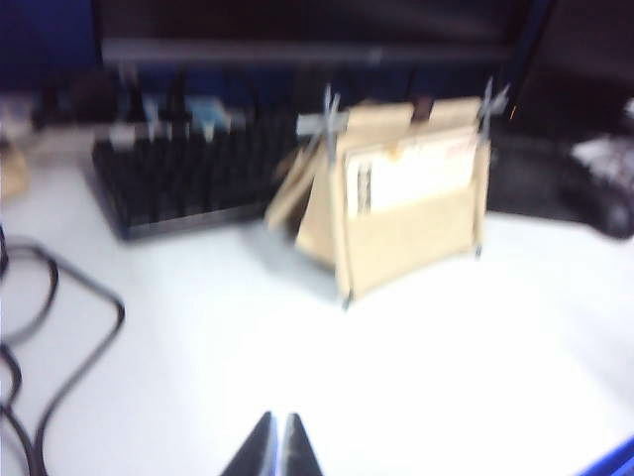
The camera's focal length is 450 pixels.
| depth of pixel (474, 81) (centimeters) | 77 |
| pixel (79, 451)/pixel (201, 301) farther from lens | pixel (201, 301) |
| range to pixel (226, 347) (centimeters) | 33 |
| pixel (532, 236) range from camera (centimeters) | 54 |
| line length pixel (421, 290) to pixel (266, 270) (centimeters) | 15 |
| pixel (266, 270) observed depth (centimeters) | 40 |
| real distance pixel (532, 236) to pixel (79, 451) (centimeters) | 50 |
